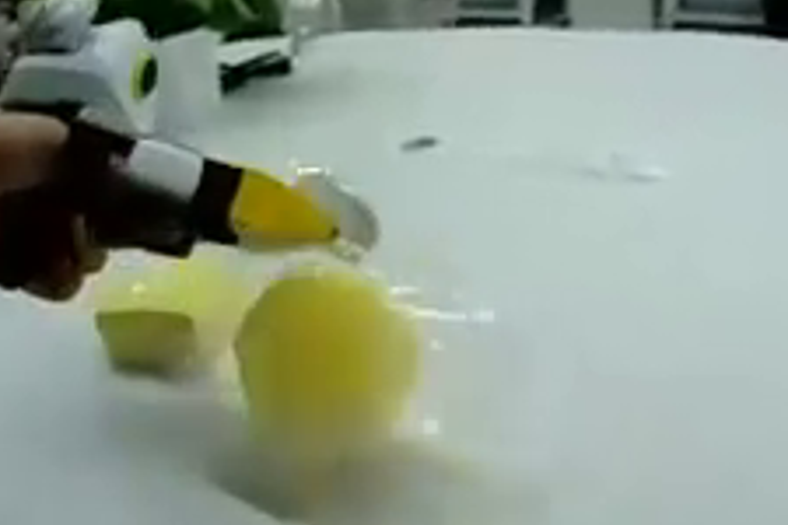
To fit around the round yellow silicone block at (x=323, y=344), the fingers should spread 8cm.
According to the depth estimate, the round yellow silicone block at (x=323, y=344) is 32cm from the camera.
